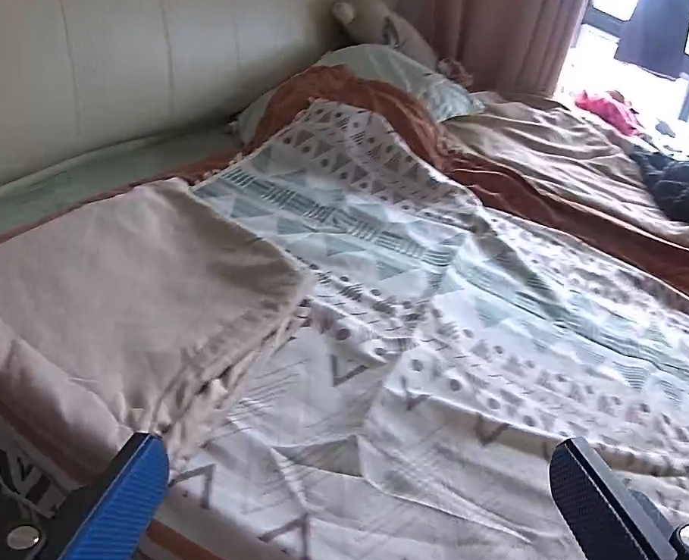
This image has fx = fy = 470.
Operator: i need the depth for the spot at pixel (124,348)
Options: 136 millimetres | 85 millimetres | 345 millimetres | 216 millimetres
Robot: 345 millimetres
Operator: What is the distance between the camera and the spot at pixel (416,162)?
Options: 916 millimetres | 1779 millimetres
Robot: 916 millimetres
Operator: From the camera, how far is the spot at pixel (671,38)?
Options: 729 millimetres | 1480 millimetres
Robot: 1480 millimetres
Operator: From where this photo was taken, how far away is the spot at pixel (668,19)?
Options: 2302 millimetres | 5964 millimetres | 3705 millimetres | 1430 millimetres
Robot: 1430 millimetres
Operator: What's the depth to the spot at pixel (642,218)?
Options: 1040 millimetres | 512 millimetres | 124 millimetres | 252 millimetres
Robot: 1040 millimetres
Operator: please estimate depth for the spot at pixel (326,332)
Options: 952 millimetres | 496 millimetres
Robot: 496 millimetres
